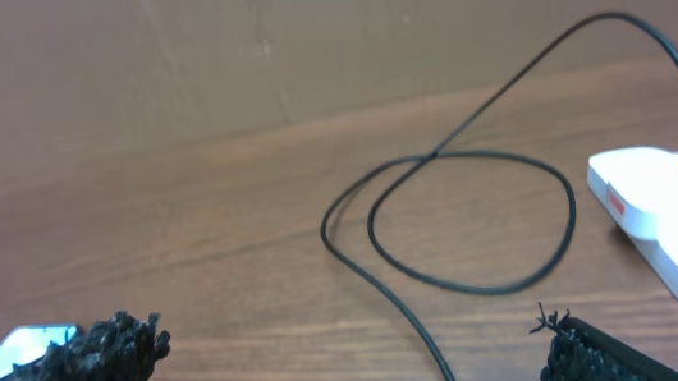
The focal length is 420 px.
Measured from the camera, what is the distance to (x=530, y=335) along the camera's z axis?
0.250 metres

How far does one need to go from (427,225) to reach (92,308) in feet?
1.018

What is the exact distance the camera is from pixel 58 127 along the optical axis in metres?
0.671

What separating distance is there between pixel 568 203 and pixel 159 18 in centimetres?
54.7

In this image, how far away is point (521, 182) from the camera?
373mm

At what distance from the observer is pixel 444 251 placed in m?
0.328

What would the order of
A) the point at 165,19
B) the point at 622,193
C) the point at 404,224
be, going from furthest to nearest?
1. the point at 165,19
2. the point at 404,224
3. the point at 622,193

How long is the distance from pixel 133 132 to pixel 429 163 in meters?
0.479

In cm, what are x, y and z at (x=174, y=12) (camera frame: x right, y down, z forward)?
(-21.9, -23.9, 55.7)

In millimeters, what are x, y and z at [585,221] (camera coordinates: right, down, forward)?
(191, 24, 313)

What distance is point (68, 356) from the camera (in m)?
0.071

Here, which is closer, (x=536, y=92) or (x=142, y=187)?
(x=536, y=92)

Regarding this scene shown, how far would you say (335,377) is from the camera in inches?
10.34

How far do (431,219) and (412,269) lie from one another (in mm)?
60

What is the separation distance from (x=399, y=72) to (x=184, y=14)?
0.299 meters

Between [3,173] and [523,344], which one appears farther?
[3,173]

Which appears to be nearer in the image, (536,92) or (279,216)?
(279,216)

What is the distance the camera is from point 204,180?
21.30 inches

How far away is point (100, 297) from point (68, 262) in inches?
3.88

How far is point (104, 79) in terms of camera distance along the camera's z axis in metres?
0.619

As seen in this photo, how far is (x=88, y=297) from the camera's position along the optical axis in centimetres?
39.8

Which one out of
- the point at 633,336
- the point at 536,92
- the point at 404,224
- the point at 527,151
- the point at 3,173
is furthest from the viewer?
the point at 3,173

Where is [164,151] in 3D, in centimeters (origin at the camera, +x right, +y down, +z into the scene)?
(-27.5, -6.2, 66.4)
